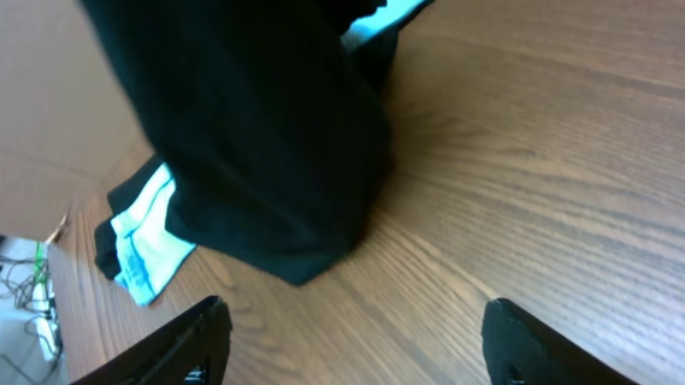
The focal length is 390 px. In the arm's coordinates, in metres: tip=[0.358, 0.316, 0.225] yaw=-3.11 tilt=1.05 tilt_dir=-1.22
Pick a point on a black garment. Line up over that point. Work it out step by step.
Black garment: pixel (264, 122)
Spot straight below the gripper: (515, 376)
Gap right in the image ≈ -0.100 m
Gap up in the image ≈ 0.137 m
Image right, in the arm's axes = (cos(yaw), sin(yaw)) = (cos(-3.11), sin(-3.11)) = (-1.000, -0.032)
Image up, in the arm's axes = (-sin(yaw), cos(yaw)) = (0.032, -1.000)
Move = gap right × image right + gap up × image up = -0.100 × (-1.000, -0.032) + 0.137 × (0.032, -1.000) = (0.104, -0.134) m
New position = tip + move = (0.358, 0.316) + (0.104, -0.134) = (0.462, 0.182) m
Distance to move = √(0.104² + (-0.134)²) = 0.170 m
Already lined up (within 0.02 m)? 0.170 ≥ 0.02, so no
